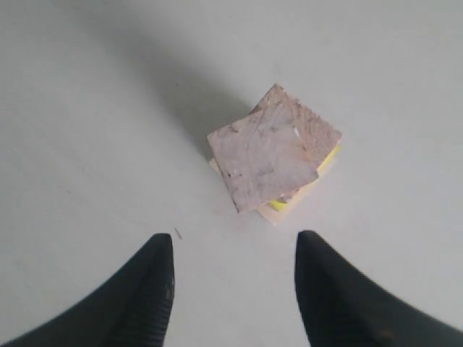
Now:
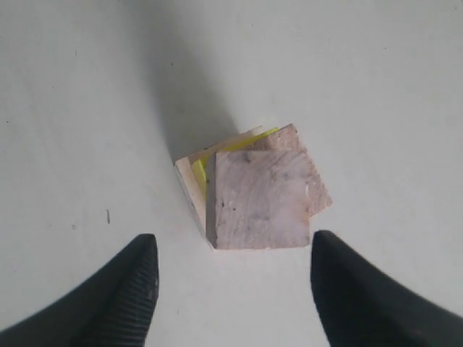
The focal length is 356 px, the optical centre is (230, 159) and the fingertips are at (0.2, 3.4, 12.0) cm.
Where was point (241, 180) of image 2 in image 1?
[236, 148]
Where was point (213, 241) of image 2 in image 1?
[235, 208]
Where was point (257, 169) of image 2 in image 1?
[246, 134]
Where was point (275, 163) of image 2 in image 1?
[260, 122]
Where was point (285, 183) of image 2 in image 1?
[275, 135]
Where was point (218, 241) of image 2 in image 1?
[238, 205]
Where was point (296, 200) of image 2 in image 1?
[291, 145]
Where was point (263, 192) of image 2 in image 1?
[259, 150]
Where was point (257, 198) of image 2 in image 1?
[256, 158]
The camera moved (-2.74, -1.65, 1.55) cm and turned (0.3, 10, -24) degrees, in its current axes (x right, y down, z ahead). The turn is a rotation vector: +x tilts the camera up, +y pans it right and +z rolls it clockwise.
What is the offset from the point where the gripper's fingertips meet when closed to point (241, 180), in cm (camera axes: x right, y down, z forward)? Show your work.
Match in image 1: (236, 148)
Lens distortion: small
With the camera's turn undone = (236, 148) rotated by (-0.3, -10, 24) degrees = (179, 140)
Parallax in x = 179 - 241 = -62 px
Pixels from centre = 179 - 230 = -51 px
Depth = (focal length * move right - pixels from centre * move ahead) / parallax = (356 * (-2.74) - (-51) * 1.55) / (-62) = (-975.44 - (-79.05)) / (-62) = -896.39 / (-62) = 14.5 cm
Right of the camera = (x - centre x) * depth / focal length = (241 - 230) * 14.5 / 356 = 0.4 cm
Down from the camera = (y - centre y) * depth / focal length = (180 - 159) * 14.5 / 356 = 0.9 cm
Offset = (right, down, depth) - fingertips = (0.4, 0.9, 14.5) - (0.2, 3.4, 12.0) = (0.2, -2.5, 2.5) cm
Between the fingers? no
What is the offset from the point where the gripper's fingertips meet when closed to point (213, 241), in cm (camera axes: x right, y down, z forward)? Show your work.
Match in image 1: (235, 208)
Lens distortion: small
With the camera's turn undone = (235, 208) rotated by (-0.3, -10, 24) degrees = (153, 195)
Parallax in x = 153 - 213 = -60 px
Pixels from centre = 153 - 230 = -77 px
Depth = (focal length * move right - pixels from centre * move ahead) / parallax = (356 * (-2.74) - (-77) * 1.55) / (-60) = (-975.44 - (-119.35)) / (-60) = -856.09 / (-60) = 14.3 cm
Right of the camera = (x - centre x) * depth / focal length = (213 - 230) * 14.3 / 356 = -0.7 cm
Down from the camera = (y - centre y) * depth / focal length = (241 - 159) * 14.3 / 356 = 3.3 cm
Offset = (right, down, depth) - fingertips = (-0.7, 3.3, 14.3) - (0.2, 3.4, 12.0) = (-0.9, -0.1, 2.3) cm
Between the fingers? no
